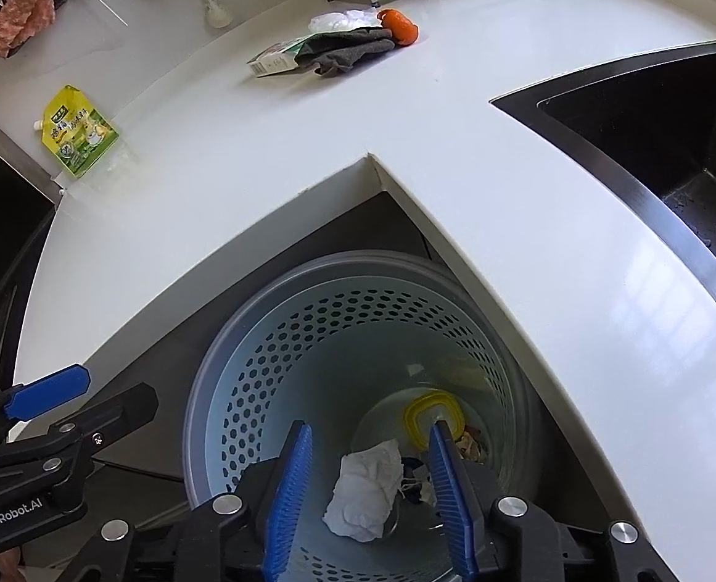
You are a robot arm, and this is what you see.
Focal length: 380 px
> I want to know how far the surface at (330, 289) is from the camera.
0.308 metres or so.
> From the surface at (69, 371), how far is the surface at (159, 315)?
I'd say 0.099 metres.
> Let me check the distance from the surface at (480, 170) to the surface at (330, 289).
The distance is about 0.155 metres.
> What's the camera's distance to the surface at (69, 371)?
0.173 metres.
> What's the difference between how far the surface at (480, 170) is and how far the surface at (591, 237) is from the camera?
Depth difference is 0.046 metres.
